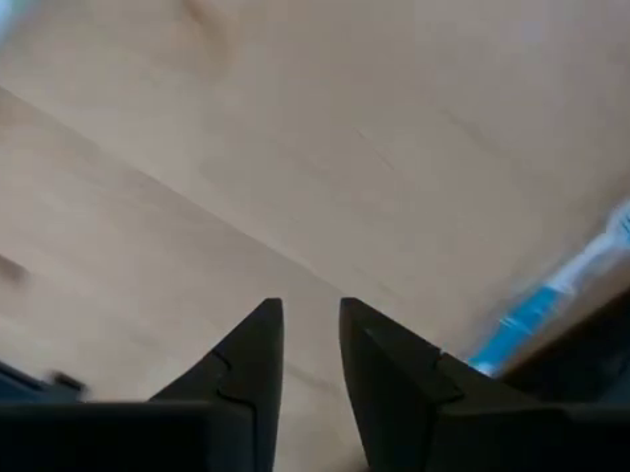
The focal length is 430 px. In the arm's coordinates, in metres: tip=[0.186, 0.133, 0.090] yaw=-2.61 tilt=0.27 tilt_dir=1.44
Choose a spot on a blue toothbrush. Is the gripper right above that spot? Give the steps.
Blue toothbrush: pixel (531, 313)
Where the gripper would land: (329, 168)
Error right in the picture ≈ 0.105 m
Error up in the picture ≈ -0.070 m
Picture right, in the arm's axes = (cos(yaw), sin(yaw)) = (cos(-2.61), sin(-2.61)) = (-0.862, -0.507)
Picture up, in the arm's axes = (-sin(yaw), cos(yaw)) = (0.507, -0.862)
Move = error right * picture right + error up * picture up = 0.105 * (-0.862, -0.507) + (-0.070) * (0.507, -0.862) = (-0.126, 0.007) m
Goal = tip + move = (0.186, 0.133) + (-0.126, 0.007) = (0.060, 0.140) m
Length of the move = sqrt((-0.126)^2 + 0.007^2) = 0.126 m
Lined up (within 0.02 m)? 0.126 >= 0.02, so no
